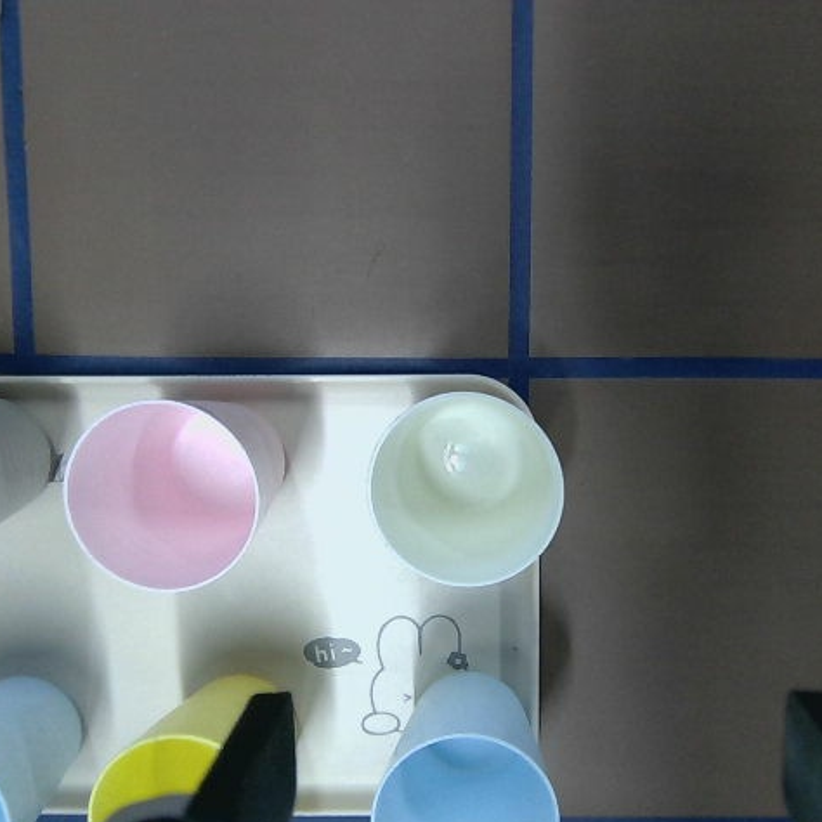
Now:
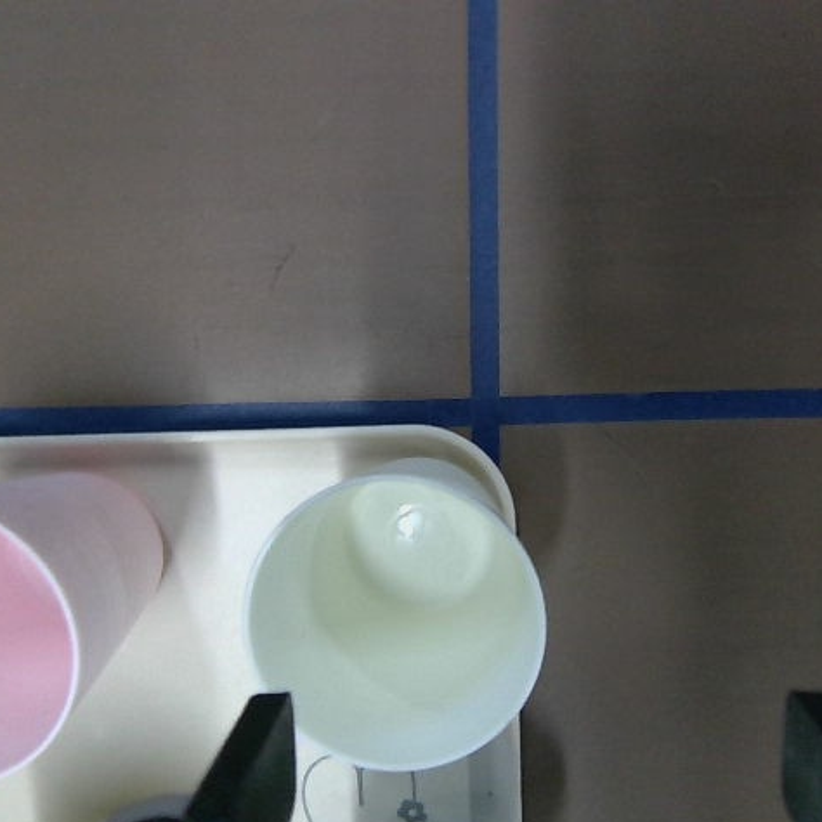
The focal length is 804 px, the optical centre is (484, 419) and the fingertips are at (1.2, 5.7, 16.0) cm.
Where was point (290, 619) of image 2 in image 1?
[390, 498]
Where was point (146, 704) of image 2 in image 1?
[266, 574]
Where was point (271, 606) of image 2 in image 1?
[380, 485]
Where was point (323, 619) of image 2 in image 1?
[408, 504]
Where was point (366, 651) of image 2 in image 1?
[434, 525]
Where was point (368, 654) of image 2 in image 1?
[436, 527]
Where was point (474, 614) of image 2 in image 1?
[508, 511]
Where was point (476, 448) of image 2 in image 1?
[511, 391]
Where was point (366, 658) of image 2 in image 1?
[434, 528]
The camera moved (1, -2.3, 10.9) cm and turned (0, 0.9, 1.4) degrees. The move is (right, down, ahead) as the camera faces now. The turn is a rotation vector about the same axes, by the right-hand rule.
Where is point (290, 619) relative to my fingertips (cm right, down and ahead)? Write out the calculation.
Same point in image 1: (390, 498)
Lens distortion: small
Corrected for the turn = (390, 498) rotated by (0, -0.9, -1.4) degrees = (379, 501)
Parallax in y = 501 - 619 = -118 px
Pixels from centre = 501 - 419 = 82 px
Depth = (focal length * move down - pixels from centre * move ahead) / parallax = (804 * (-2.3) - 82 * 10.9) / (-118) = (-1849.2 - 893.8) / (-118) = -2743 / (-118) = 23.2 cm
Right of the camera = (x - centre x) * depth / focal length = (290 - 484) * 23.2 / 804 = -5.6 cm
Down from the camera = (y - centre y) * depth / focal length = (619 - 419) * 23.2 / 804 = 5.8 cm
Offset = (right, down, depth) - fingertips = (-5.6, 5.8, 23.2) - (1.2, 5.7, 16.0) = (-6.8, 0.1, 7.2) cm
Between the fingers? no
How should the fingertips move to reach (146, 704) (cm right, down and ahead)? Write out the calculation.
Same point in image 1: (266, 574)
Lens distortion: small
Corrected for the turn = (266, 574) rotated by (0, -0.9, -1.4) degrees = (256, 580)
Parallax in y = 580 - 704 = -124 px
Pixels from centre = 580 - 419 = 161 px
Depth = (focal length * move down - pixels from centre * move ahead) / parallax = (804 * (-2.3) - 161 * 10.9) / (-124) = (-1849.2 - 1754.9) / (-124) = -3604.1 / (-124) = 29.1 cm
Right of the camera = (x - centre x) * depth / focal length = (146 - 484) * 29.1 / 804 = -12.2 cm
Down from the camera = (y - centre y) * depth / focal length = (704 - 419) * 29.1 / 804 = 10.3 cm
Offset = (right, down, depth) - fingertips = (-12.2, 10.3, 29.1) - (1.2, 5.7, 16.0) = (-13.4, 4.6, 13.1) cm
Between the fingers? no
